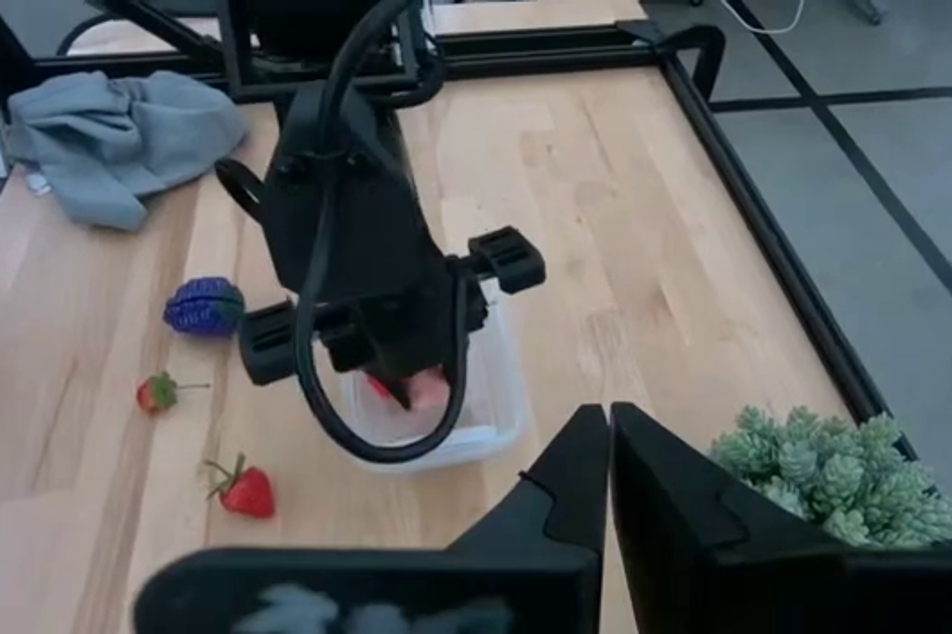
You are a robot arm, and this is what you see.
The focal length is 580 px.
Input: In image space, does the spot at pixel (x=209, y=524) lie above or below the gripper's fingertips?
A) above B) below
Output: B) below
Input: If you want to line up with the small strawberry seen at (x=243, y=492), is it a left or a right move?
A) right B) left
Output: B) left
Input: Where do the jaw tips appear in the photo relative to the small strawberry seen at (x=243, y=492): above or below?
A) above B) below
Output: A) above
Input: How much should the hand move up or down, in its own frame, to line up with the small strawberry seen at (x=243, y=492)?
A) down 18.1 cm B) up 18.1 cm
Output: A) down 18.1 cm
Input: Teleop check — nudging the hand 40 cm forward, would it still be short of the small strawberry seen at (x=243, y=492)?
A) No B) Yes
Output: A) No
